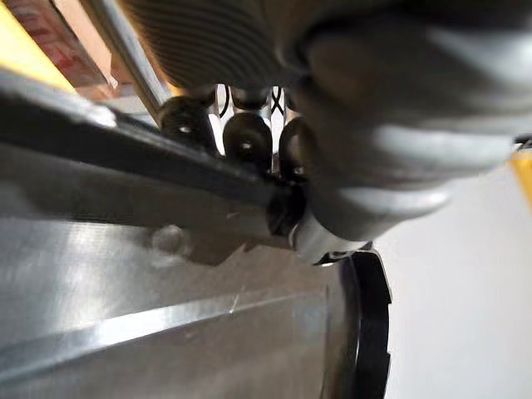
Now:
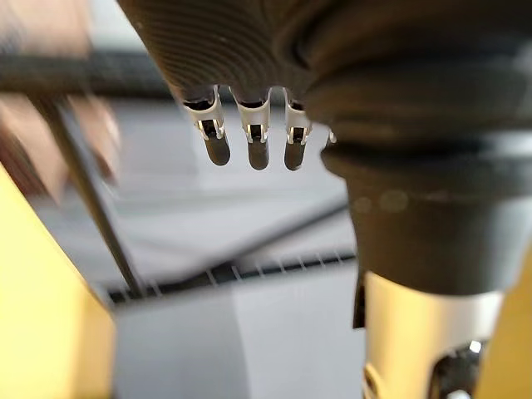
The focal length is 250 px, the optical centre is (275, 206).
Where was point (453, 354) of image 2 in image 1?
moved
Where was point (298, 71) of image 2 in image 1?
on the gripper
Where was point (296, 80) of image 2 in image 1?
on the gripper
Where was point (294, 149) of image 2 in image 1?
moved
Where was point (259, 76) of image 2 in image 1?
on the gripper
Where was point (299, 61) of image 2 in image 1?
on the gripper
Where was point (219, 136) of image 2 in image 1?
moved
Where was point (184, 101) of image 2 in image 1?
on the gripper
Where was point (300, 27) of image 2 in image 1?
on the gripper
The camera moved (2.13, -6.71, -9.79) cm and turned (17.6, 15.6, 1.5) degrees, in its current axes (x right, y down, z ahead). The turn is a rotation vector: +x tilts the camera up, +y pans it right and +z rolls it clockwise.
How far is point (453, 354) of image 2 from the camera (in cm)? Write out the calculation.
In image 1: it moved, so can't triangulate
Estimated depth ≈ 5.4 cm
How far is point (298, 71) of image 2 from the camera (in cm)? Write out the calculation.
In image 1: it moves with the camera, so can't triangulate
Estimated depth ≈ 7.3 cm
